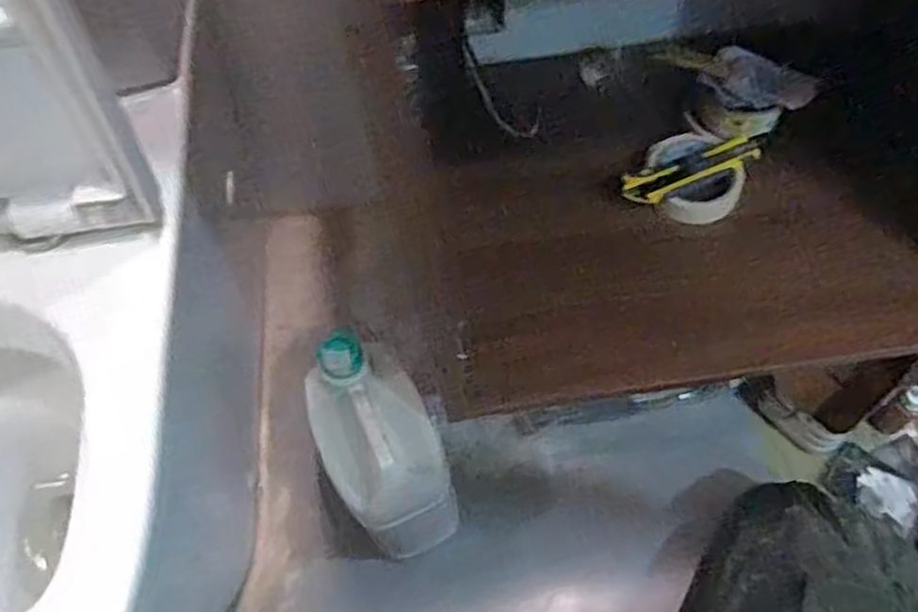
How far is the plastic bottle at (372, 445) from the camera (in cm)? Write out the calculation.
Opposite edges: (324, 339), (431, 549)
Real span across the line of sight: about 21.9 cm
Span in the image = sqrt((431 - 324)^2 + (549 - 339)^2) = 236 px
Focal length: about 740 px
Distance = focal length * real span / span in the image = 740 * 21.9 / 236 = 68.7 cm
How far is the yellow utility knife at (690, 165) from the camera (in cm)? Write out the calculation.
Opposite edges: (622, 197), (758, 138)
Real span across the line of sight: about 14.8 cm
Span in the image = sqrt((758 - 622)^2 + (197 - 138)^2) = 148 px
Distance = focal length * real span / span in the image = 740 * 14.8 / 148 = 74.0 cm
